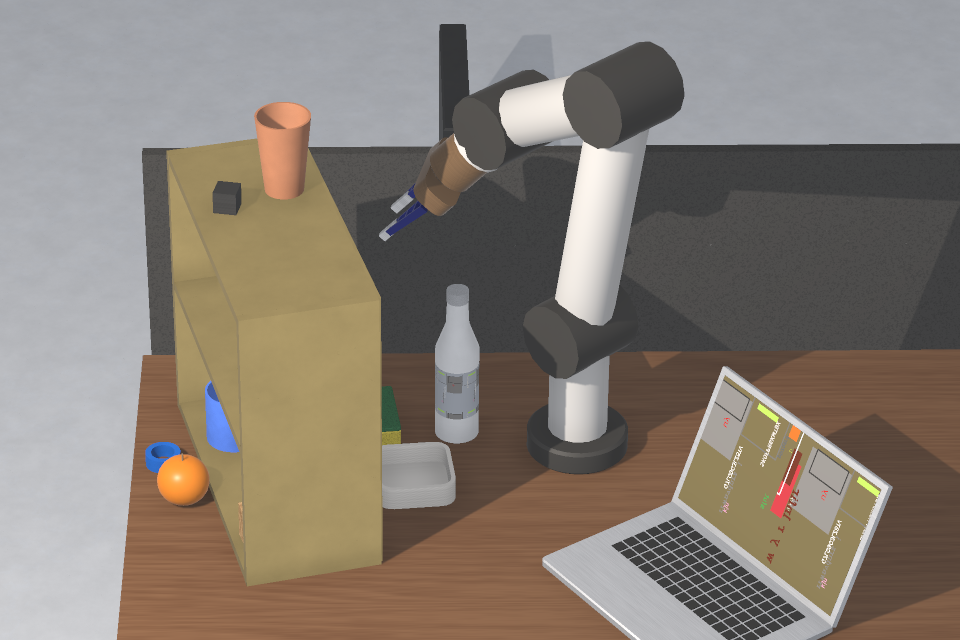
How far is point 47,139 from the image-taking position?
6963mm

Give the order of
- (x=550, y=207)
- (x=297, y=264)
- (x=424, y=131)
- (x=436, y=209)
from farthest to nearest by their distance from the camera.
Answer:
(x=424, y=131)
(x=550, y=207)
(x=436, y=209)
(x=297, y=264)

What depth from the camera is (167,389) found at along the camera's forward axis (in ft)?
16.628

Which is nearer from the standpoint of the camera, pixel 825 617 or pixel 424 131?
pixel 825 617

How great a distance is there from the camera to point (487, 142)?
4.893m

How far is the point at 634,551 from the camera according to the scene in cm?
474.3

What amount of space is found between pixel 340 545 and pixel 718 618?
499 millimetres

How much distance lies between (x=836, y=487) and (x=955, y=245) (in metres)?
0.915

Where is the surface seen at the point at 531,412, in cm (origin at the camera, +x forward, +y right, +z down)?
(502.9, 7.1, 12.8)

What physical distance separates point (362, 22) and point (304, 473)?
286.2 cm

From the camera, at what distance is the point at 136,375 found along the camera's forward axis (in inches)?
247.64

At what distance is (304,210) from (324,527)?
1.347ft

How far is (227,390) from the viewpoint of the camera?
15.396ft

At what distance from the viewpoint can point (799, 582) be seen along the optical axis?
15.284ft

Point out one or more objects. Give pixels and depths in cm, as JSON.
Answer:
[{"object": "tray", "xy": [417, 475], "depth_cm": 489.6}, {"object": "cup", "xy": [283, 147], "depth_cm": 465.7}]

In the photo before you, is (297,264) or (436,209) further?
(436,209)

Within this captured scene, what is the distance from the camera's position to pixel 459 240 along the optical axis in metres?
5.402

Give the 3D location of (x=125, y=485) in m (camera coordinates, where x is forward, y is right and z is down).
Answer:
(6.018, -0.589, 0.275)
